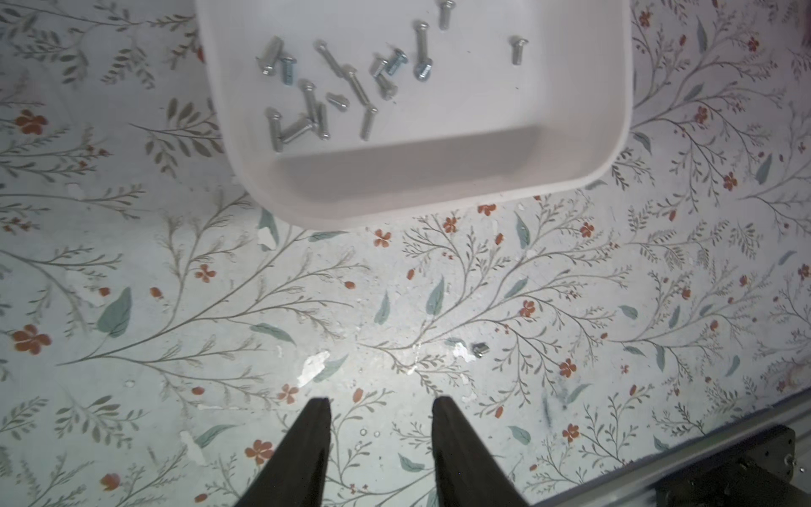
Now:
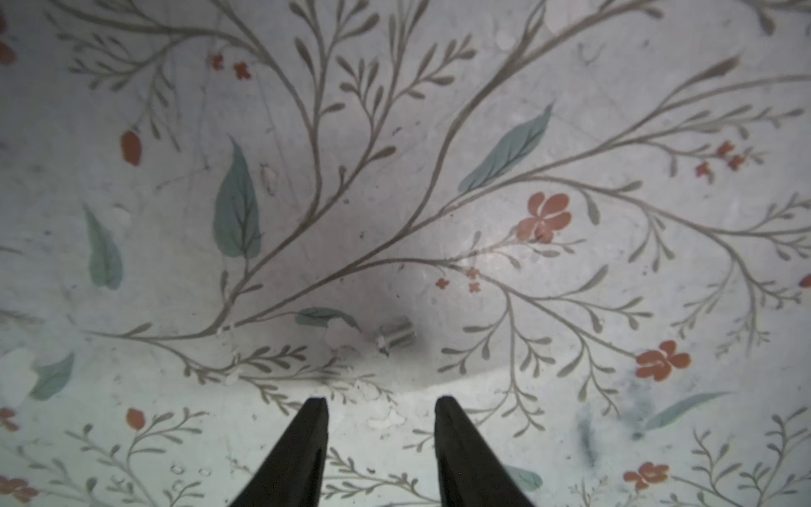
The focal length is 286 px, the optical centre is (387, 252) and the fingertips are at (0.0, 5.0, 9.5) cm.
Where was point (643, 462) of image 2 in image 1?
[568, 424]
